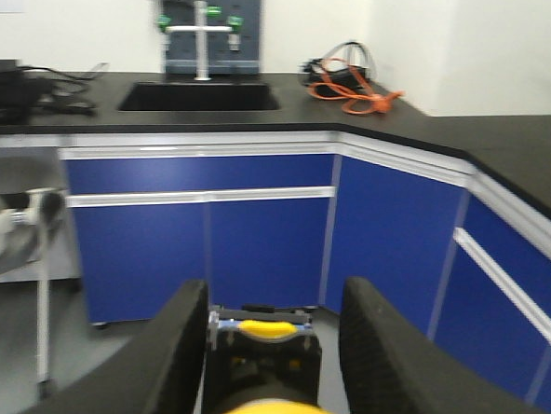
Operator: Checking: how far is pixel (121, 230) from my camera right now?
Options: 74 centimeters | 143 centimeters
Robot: 143 centimeters
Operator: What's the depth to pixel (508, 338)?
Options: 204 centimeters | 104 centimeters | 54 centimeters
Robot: 104 centimeters
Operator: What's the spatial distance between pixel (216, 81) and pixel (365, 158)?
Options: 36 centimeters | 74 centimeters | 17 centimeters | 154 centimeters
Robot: 74 centimeters
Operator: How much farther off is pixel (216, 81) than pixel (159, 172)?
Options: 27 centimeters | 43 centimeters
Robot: 43 centimeters
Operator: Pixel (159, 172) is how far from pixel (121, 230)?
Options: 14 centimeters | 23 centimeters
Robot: 23 centimeters
